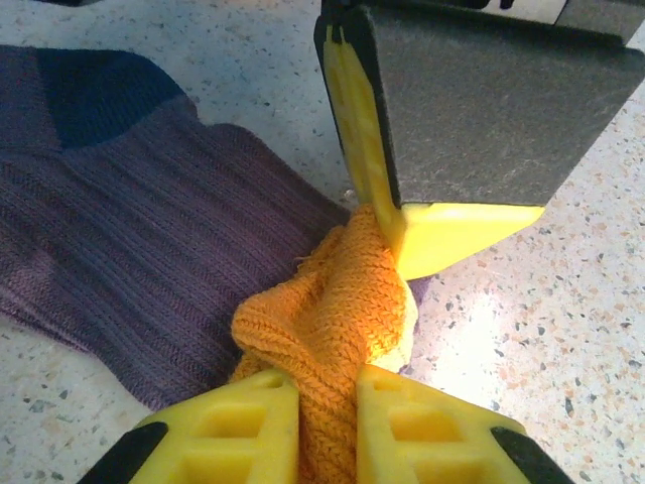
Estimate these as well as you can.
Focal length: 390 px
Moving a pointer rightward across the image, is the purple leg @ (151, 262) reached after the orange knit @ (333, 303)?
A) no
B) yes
A) no
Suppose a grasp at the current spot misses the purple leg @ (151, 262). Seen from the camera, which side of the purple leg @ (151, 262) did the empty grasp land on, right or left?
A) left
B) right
B) right
